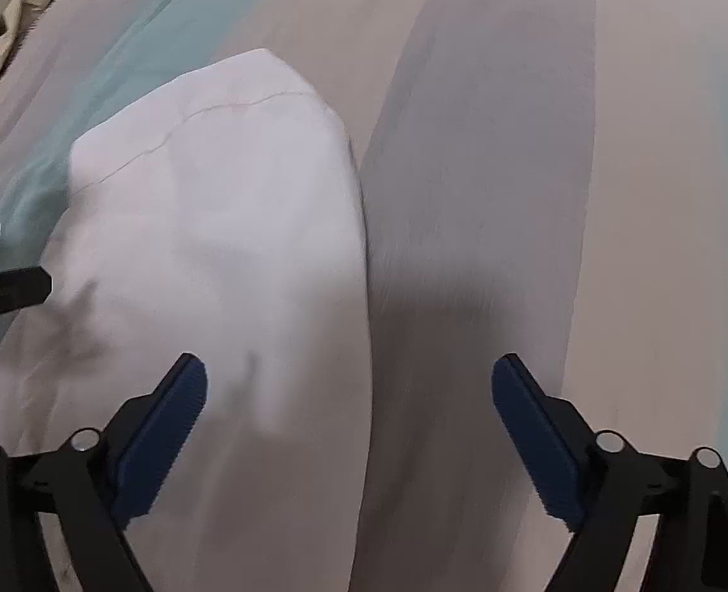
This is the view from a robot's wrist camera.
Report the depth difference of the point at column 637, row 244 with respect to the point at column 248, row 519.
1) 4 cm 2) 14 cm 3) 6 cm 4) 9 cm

3

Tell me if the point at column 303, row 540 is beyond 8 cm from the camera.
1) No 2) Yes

2

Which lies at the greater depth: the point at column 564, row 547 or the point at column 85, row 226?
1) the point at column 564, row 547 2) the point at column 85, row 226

2

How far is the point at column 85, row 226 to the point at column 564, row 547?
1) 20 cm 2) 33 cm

2

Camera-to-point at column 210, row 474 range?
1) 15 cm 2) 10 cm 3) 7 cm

1

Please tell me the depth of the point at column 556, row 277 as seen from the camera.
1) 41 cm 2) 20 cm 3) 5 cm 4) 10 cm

2

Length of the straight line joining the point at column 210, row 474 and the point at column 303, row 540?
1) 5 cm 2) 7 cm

1

